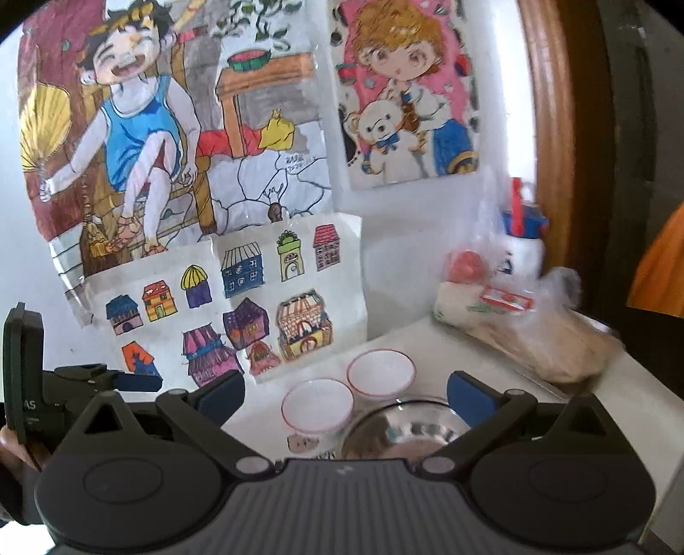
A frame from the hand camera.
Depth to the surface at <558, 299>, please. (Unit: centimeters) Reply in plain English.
Its depth is about 39.0 centimetres.
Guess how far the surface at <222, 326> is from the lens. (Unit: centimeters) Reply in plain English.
It's roughly 39.9 centimetres from the lens.
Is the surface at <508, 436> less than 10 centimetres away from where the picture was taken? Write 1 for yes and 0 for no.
1
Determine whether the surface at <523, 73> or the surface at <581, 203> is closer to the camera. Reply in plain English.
The surface at <523, 73> is nearer the lens.
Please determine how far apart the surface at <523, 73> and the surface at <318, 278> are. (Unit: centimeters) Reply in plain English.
Just about 51.2 centimetres.
